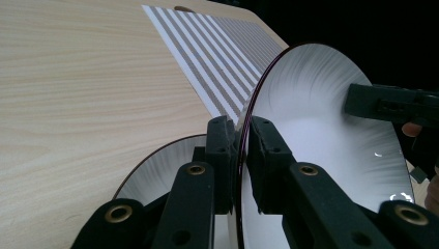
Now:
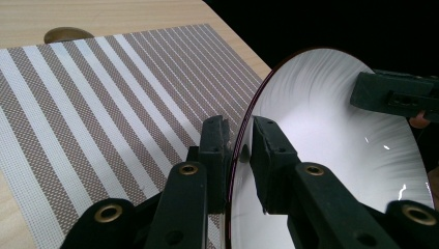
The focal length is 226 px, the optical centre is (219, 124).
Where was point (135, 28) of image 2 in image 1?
[216, 14]
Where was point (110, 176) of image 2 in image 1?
[208, 61]
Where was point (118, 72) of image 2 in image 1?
[209, 28]
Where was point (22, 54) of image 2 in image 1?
[167, 11]
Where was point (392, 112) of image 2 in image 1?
moved
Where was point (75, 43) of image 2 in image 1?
[188, 14]
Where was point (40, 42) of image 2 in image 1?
[172, 8]
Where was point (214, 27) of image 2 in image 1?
[260, 25]
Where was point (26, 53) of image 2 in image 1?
[168, 11]
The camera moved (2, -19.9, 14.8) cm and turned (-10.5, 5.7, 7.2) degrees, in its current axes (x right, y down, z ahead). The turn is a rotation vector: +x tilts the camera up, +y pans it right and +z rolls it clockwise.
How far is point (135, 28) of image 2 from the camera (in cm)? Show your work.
In image 1: (216, 14)
Lens distortion: small
Corrected for the turn = (216, 14) rotated by (10.5, -5.7, -7.2) degrees = (173, -41)
Disparity in y = -41 - 28 = -69 px
Pixels from centre = -41 - 124 = -165 px
Depth = (focal length * move down - pixels from centre * move ahead) / disparity = (226 * (-19.9) - (-165) * 14.8) / (-69) = (-4497.4 - (-2442)) / (-69) = -2055.4 / (-69) = 29.8 cm
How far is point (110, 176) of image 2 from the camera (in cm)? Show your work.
In image 1: (208, 61)
Lens distortion: small
Corrected for the turn = (208, 61) rotated by (10.5, -5.7, -7.2) degrees = (172, 16)
Disparity in y = 16 - 176 = -160 px
Pixels from centre = 16 - 124 = -108 px
Depth = (focal length * move down - pixels from centre * move ahead) / disparity = (226 * (-19.9) - (-108) * 14.8) / (-160) = (-4497.4 - (-1598.4)) / (-160) = -2899 / (-160) = 18.1 cm
